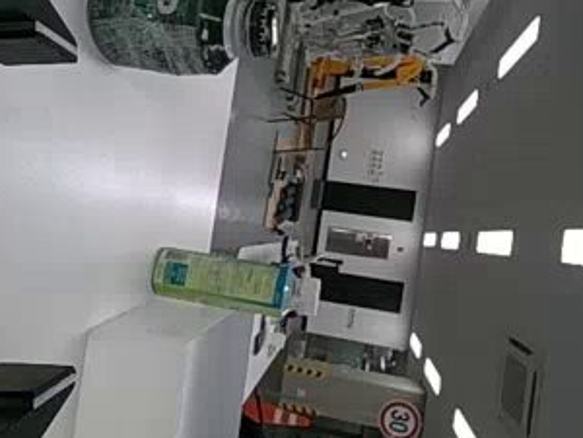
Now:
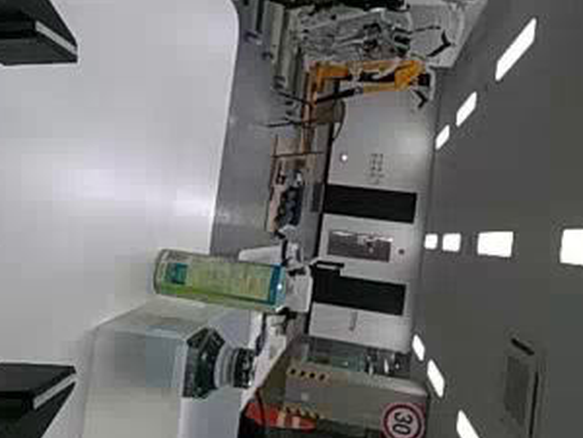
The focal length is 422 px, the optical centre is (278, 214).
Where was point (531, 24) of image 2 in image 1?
[535, 22]
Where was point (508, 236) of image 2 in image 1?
[508, 235]
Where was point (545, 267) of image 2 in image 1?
[545, 267]
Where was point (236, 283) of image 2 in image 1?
[239, 284]
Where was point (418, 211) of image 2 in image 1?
[417, 209]
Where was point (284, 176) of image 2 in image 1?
[284, 172]
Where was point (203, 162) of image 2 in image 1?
[204, 155]
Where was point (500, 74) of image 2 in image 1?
[502, 73]
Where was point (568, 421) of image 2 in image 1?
[566, 421]
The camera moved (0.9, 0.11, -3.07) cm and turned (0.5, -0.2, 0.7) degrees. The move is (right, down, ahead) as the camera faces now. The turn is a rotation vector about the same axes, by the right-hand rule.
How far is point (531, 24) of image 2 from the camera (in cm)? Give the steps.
In image 1: (535, 22)
Lens distortion: small
Without the rotation = (535, 22) rotated by (-0.5, 0.2, -0.7) degrees = (534, 23)
Shift in x = 534 - 531 = 3 px, too small to triangulate
Depth by eye ≈ 501.2 cm
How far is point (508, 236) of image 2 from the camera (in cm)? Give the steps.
In image 1: (508, 235)
Lens distortion: small
Without the rotation = (508, 235) rotated by (-0.5, 0.2, -0.7) degrees = (510, 236)
Shift in x = 510 - 508 = 2 px, too small to triangulate
Depth by eye ≈ 492.4 cm
